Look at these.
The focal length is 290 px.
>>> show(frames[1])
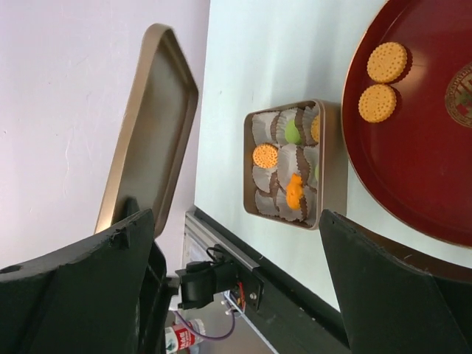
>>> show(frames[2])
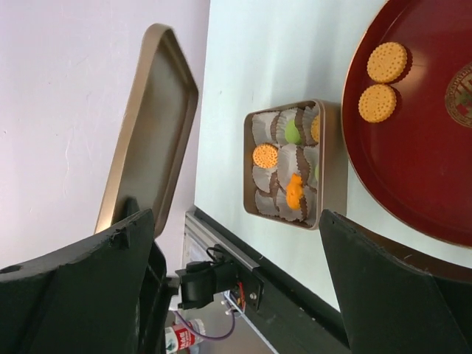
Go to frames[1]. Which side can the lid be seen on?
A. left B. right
A
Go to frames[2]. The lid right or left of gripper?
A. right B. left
B
